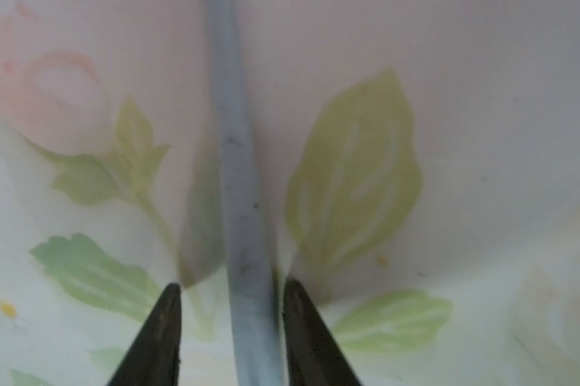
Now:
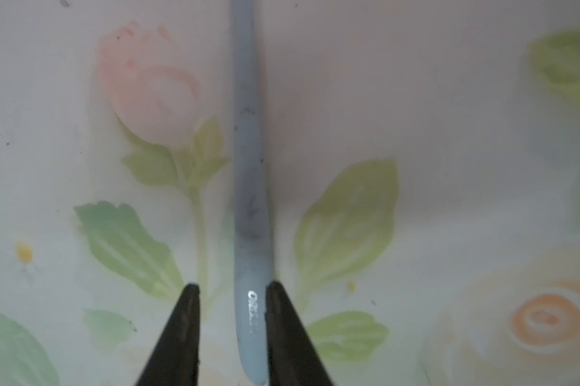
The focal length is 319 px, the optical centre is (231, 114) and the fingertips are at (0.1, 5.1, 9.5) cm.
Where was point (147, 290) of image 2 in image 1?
[139, 318]
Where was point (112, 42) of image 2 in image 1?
out of view
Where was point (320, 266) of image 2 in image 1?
[333, 245]
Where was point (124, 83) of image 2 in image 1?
[12, 93]
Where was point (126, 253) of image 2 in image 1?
[101, 285]
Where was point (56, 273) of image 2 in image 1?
[44, 321]
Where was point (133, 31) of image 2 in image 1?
out of view
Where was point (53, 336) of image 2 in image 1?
[71, 381]
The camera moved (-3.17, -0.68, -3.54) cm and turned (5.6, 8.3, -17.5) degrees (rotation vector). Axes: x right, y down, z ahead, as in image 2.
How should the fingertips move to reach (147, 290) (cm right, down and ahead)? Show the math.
Match in image 1: (139, 318)
Lens distortion: small
With the camera's turn undone = (139, 318) rotated by (-5.6, -8.3, 17.5) degrees = (6, 330)
Shift in x = 6 − 147 = -141 px
Pixels from centre = 6 − 231 = -225 px
Depth = (focal length × move right − pixels from centre × move ahead) ÷ shift = (319 × (-3.17) − (-225) × (-3.54)) ÷ (-141) = (-1011.23 − 796.5) ÷ (-141) = -1807.73 ÷ (-141) = 12.8 cm
Right of the camera ≈ -3.4 cm
Down from the camera ≈ 6.6 cm
From the fingertips = (right, down, depth) − fingertips = (-3.4, 6.6, 12.8) − (0.1, 5.1, 9.5) = (-3.5, 1.5, 3.3) cm
Is that point where the fingertips would close? no
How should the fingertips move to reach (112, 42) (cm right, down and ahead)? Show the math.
Match in image 1: out of view, so can't triangulate
Depth ≈ 11.5 cm
Right of the camera ≈ -4.3 cm
Down from the camera ≈ -2.4 cm
From the fingertips = (right, down, depth) − fingertips = (-4.3, -2.4, 11.5) − (0.1, 5.1, 9.5) = (-4.4, -7.5, 2.0) cm
Is that point where the fingertips would close? no
